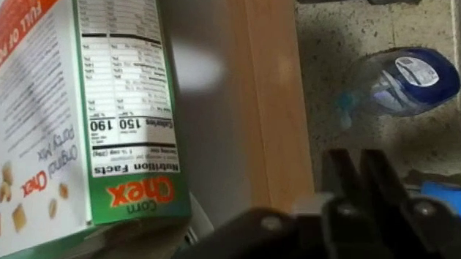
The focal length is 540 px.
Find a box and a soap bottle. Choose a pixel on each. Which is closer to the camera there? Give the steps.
Box: at (77, 195), depth ≈ 28.1 cm
Soap bottle: at (402, 82), depth ≈ 87.6 cm
Comparison: 28.1 < 87.6
Closer to the camera: box
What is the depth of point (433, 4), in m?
0.939
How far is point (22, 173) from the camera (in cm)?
32.6
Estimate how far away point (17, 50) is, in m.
0.347
